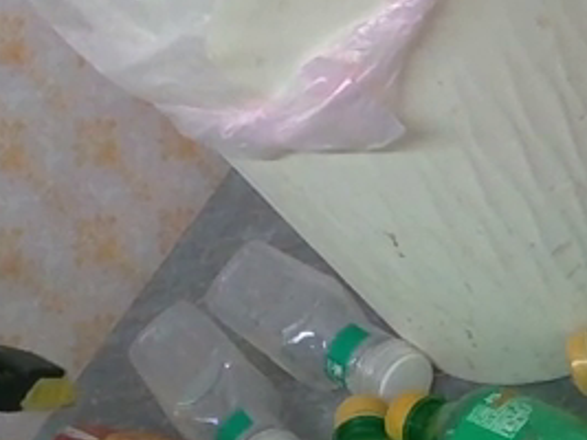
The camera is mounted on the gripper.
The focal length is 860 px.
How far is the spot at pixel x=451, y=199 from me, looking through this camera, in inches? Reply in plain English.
The z-distance from the camera to the spot at pixel x=451, y=199 is 13.7 in.
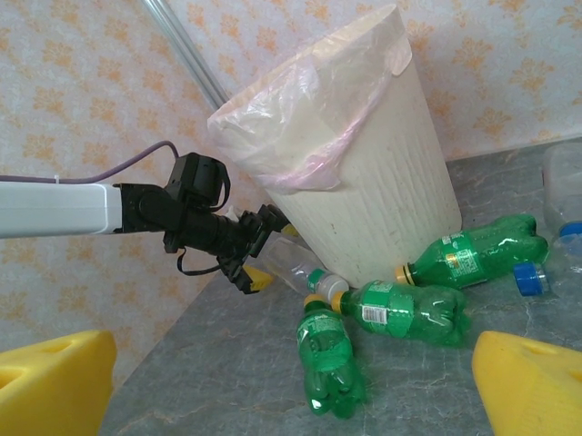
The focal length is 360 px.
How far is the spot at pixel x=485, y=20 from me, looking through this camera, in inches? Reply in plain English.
The z-distance from the camera to the spot at pixel x=485, y=20 is 20.8 in.
